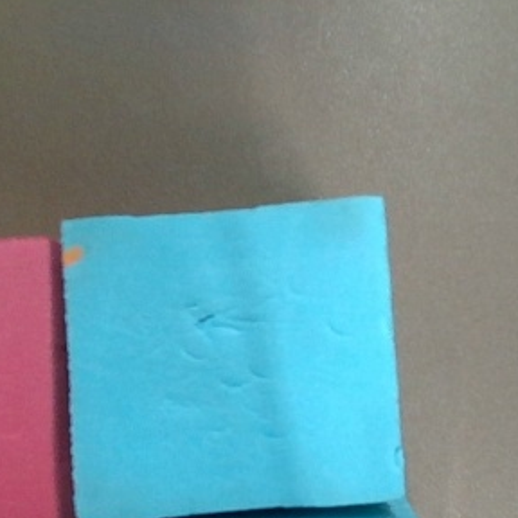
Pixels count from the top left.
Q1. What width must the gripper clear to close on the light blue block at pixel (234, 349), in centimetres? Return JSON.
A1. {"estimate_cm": 6}

